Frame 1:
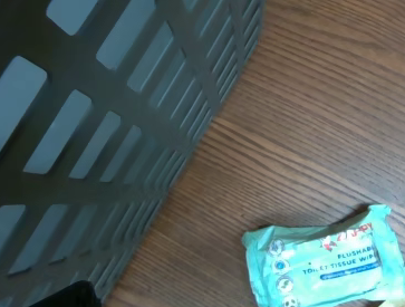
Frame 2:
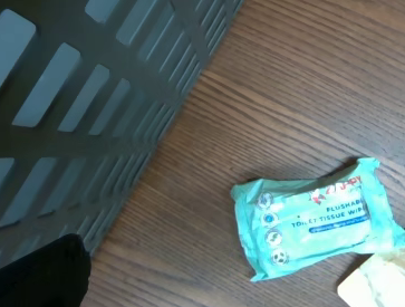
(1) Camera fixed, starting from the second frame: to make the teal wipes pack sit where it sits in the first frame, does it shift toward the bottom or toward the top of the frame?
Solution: Toward the bottom
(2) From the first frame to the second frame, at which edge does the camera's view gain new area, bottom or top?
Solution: Bottom
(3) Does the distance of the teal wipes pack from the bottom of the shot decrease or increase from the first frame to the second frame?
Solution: Increase
